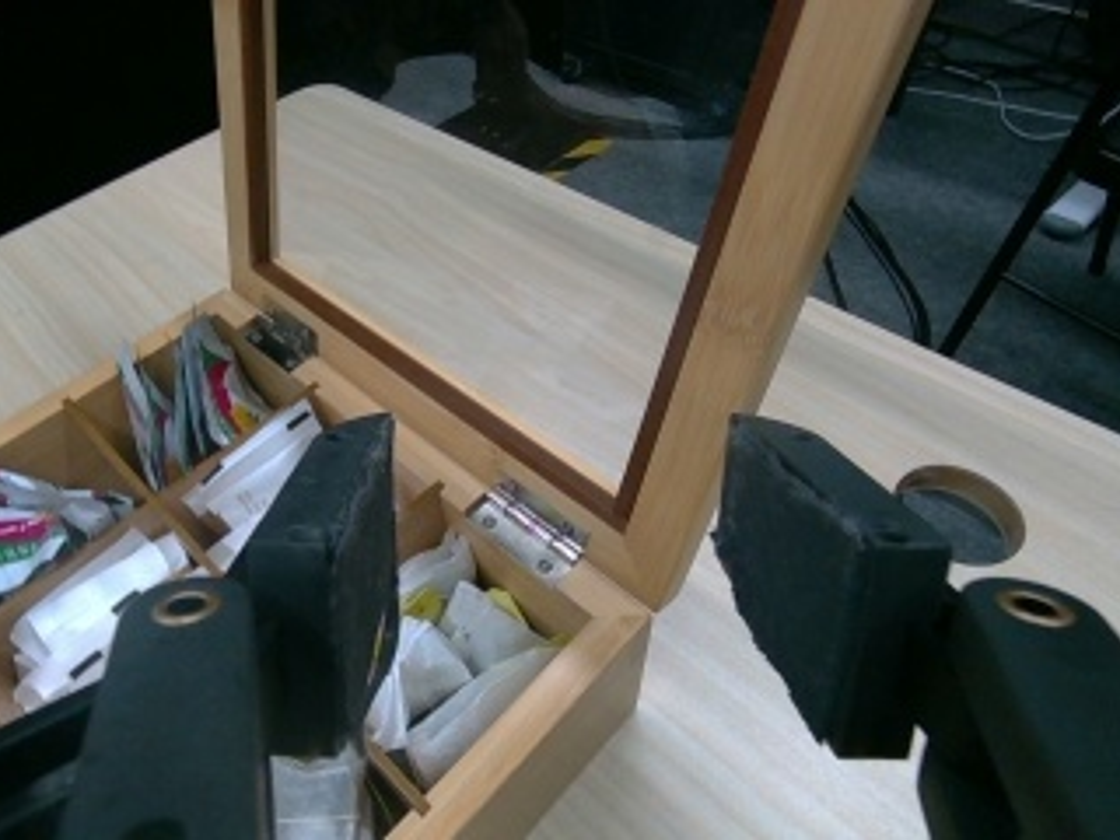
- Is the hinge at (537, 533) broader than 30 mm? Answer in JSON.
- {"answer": false}
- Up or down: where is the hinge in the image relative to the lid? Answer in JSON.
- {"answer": "down"}
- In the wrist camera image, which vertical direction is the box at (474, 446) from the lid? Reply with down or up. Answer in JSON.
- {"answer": "down"}
